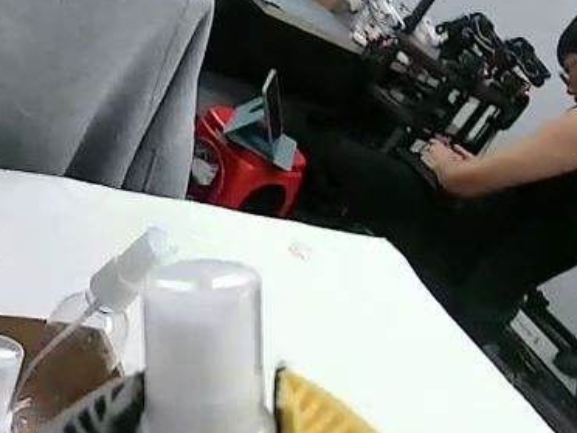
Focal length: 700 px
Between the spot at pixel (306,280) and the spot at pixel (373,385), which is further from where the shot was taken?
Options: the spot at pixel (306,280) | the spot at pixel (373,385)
the spot at pixel (306,280)
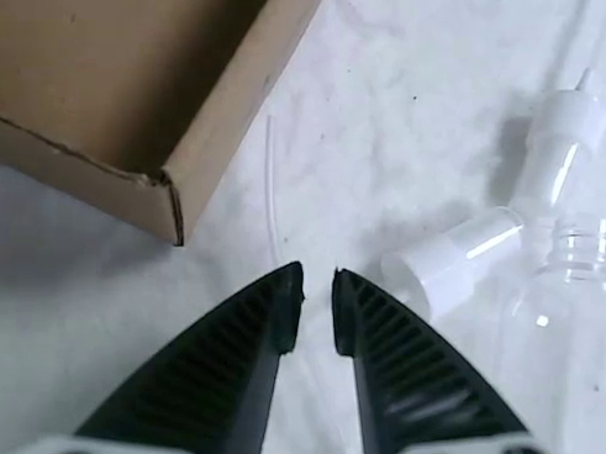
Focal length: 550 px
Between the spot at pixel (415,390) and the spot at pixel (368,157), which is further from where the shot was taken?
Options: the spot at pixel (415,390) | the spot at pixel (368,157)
the spot at pixel (368,157)
